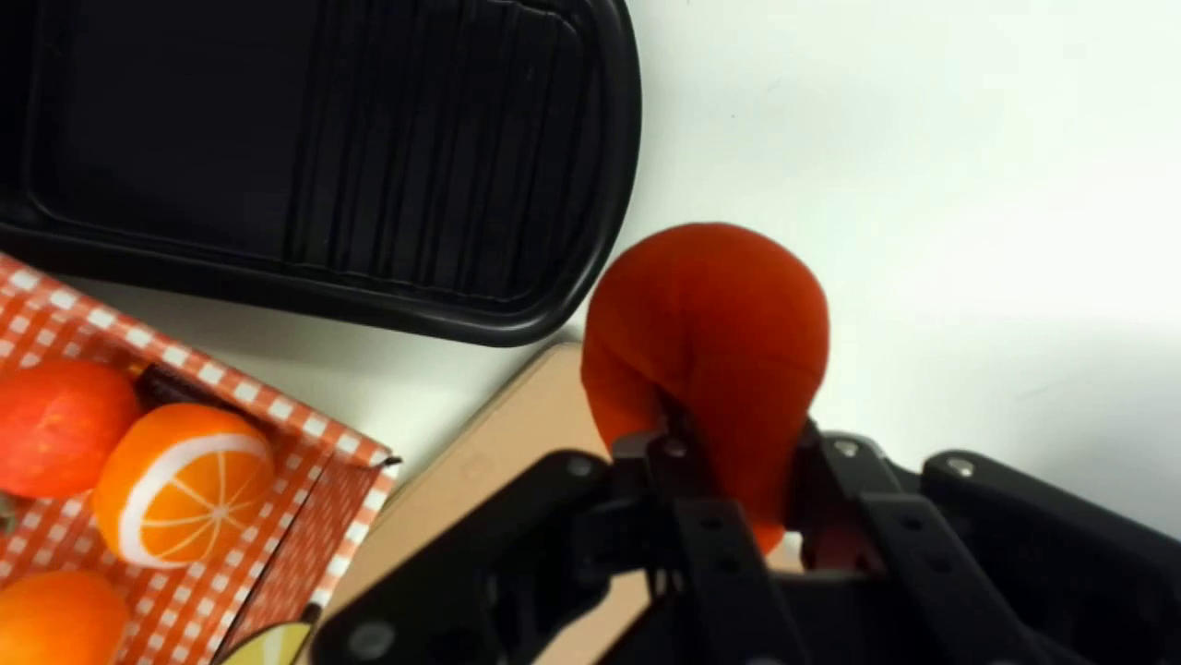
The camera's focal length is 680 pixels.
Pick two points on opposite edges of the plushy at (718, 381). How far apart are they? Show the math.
Physical span ≈ 5.3 cm
Endpoints: (582, 346), (810, 405)
Span in the image = sqrt((810 - 582)^2 + (405 - 346)^2) = 236 px
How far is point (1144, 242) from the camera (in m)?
0.325
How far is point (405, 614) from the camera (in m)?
0.086
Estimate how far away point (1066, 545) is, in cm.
10.0
